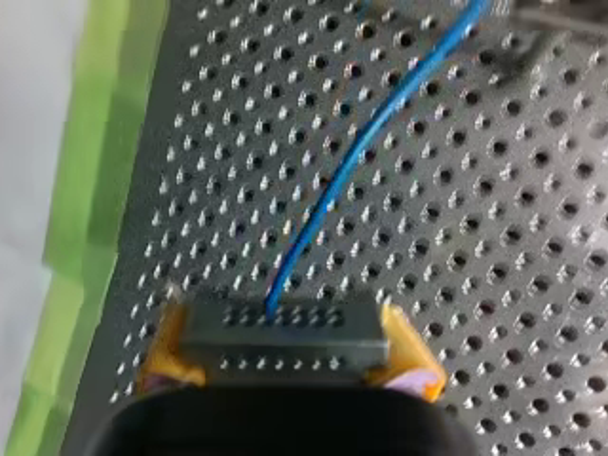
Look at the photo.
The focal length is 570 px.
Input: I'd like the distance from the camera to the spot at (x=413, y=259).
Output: 30.7 cm
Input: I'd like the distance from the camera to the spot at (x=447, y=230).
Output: 30.2 cm
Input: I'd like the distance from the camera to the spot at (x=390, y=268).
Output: 31.0 cm
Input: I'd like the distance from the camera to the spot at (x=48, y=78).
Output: 34.8 cm
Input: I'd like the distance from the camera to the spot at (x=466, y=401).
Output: 30.9 cm
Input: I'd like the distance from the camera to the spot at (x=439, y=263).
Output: 30.4 cm
